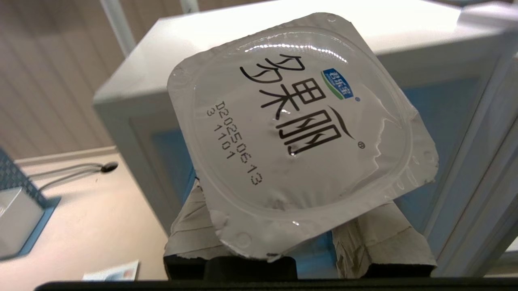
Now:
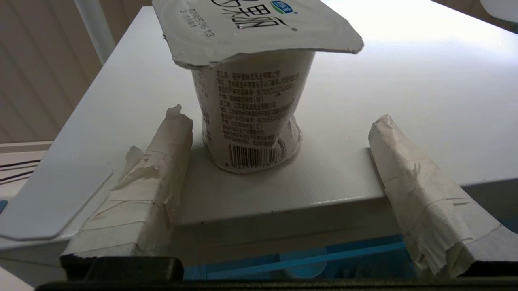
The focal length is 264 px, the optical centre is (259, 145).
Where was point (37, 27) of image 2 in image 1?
[85, 56]
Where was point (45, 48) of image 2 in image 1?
[90, 72]
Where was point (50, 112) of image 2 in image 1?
[92, 125]
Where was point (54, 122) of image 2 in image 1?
[95, 134]
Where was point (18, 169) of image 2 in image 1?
[68, 175]
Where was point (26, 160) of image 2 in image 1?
[74, 167]
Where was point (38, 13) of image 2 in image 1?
[86, 45]
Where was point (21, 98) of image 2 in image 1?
[71, 115]
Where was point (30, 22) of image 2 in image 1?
[80, 53]
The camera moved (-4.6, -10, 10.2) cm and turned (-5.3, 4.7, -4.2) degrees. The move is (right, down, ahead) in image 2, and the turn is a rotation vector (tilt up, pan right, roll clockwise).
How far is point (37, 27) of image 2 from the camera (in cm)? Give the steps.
In image 1: (85, 56)
Lens distortion: small
Without the rotation = (85, 56) rotated by (5.3, -4.7, 4.2) degrees = (53, 6)
Parallax in y = 6 - 27 = -21 px
Pixels from centre = 6 - 145 = -139 px
Depth = (focal length * move down - pixels from centre * move ahead) / parallax = (264 * (-10) - (-139) * 10.2) / (-21) = (-2640 - (-1417.8)) / (-21) = -1222.2 / (-21) = 58.2 cm
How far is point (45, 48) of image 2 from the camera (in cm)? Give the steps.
In image 1: (90, 72)
Lens distortion: small
Without the rotation = (90, 72) rotated by (5.3, -4.7, 4.2) degrees = (59, 25)
Parallax in y = 25 - 48 = -23 px
Pixels from centre = 25 - 145 = -120 px
Depth = (focal length * move down - pixels from centre * move ahead) / parallax = (264 * (-10) - (-120) * 10.2) / (-23) = (-2640 - (-1224)) / (-23) = -1416 / (-23) = 61.6 cm
